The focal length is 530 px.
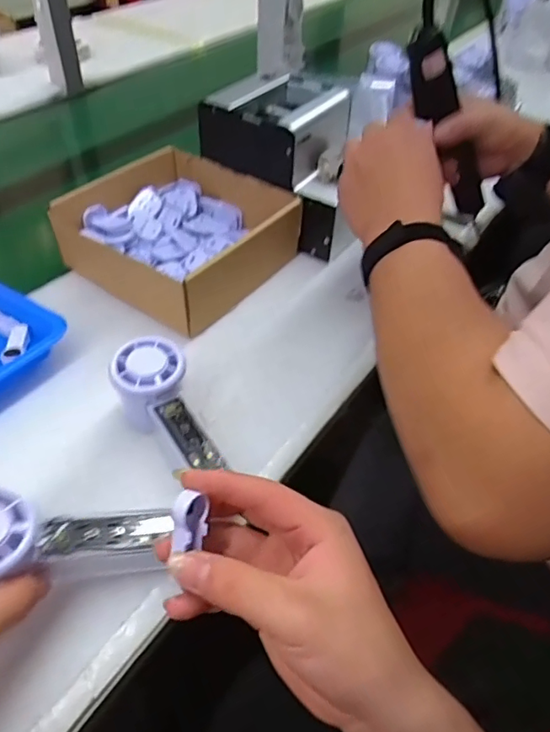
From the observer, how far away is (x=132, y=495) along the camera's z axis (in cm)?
38.6

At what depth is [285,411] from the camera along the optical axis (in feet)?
1.505

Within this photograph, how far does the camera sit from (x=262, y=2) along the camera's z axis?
66.8 cm

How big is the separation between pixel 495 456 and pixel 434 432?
0.116 feet

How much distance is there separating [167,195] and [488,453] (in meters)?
0.502

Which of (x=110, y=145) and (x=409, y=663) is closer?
(x=409, y=663)

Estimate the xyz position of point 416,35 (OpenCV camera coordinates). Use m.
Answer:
(0.140, -0.327, 0.529)

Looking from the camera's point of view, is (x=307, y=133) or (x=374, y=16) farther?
(x=374, y=16)

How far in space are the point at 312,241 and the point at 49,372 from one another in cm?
31.7

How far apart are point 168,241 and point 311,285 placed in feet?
0.566

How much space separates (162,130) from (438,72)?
63.1 cm

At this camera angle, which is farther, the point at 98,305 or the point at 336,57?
the point at 336,57

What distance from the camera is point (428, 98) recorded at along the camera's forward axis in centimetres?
55.3

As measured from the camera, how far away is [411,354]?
331mm

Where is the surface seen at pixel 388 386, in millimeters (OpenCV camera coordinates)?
(72, 13, 340)

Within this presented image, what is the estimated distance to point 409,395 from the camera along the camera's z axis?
314mm

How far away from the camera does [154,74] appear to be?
3.219ft

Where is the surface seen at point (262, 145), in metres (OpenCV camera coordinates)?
(-0.014, -0.236, 0.574)

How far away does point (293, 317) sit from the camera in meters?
0.540

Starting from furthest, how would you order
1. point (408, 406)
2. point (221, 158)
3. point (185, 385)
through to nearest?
point (221, 158) > point (185, 385) > point (408, 406)

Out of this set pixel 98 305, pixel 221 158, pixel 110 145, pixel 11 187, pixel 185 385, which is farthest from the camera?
pixel 110 145

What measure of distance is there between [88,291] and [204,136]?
220mm

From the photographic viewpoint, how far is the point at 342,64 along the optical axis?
191.6cm
